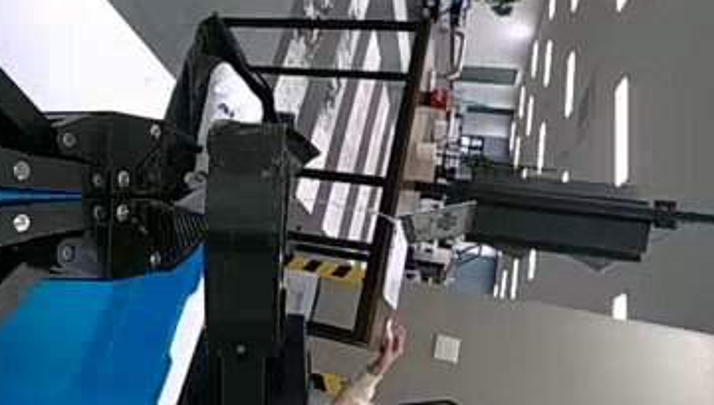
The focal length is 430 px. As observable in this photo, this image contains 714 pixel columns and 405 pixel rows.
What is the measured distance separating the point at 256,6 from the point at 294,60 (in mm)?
553

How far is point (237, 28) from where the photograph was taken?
80.29 inches

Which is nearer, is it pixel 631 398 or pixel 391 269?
pixel 391 269

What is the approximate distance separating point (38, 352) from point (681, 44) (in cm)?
488.2

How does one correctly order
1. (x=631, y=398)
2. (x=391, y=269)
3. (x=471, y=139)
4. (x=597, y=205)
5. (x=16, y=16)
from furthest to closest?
(x=471, y=139) → (x=631, y=398) → (x=597, y=205) → (x=391, y=269) → (x=16, y=16)

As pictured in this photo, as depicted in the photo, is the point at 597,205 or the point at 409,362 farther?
the point at 409,362

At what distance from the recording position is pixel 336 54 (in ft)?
11.47

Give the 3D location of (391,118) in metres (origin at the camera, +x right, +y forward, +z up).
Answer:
(0.479, 5.980, 1.175)

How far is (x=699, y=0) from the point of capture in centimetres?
365.9

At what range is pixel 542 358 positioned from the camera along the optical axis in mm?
2235

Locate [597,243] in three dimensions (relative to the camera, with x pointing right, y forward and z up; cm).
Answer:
(91.5, 165.3, -15.5)

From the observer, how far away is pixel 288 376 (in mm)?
209

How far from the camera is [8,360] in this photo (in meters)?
0.40

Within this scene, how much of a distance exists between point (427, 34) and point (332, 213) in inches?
102.23

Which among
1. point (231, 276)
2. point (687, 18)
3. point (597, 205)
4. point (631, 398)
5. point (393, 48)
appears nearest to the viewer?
point (231, 276)

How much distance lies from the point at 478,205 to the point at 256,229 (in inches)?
67.82

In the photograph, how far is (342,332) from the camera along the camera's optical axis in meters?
1.26

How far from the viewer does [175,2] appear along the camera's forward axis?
64.02 inches

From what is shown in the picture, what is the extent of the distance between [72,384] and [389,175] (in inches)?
42.42

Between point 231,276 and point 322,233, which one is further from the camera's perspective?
point 322,233

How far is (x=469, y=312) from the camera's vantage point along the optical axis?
242.8 cm

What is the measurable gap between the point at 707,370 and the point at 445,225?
162.1 centimetres

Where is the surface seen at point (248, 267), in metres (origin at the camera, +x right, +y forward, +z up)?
(-0.035, 0.138, -0.021)
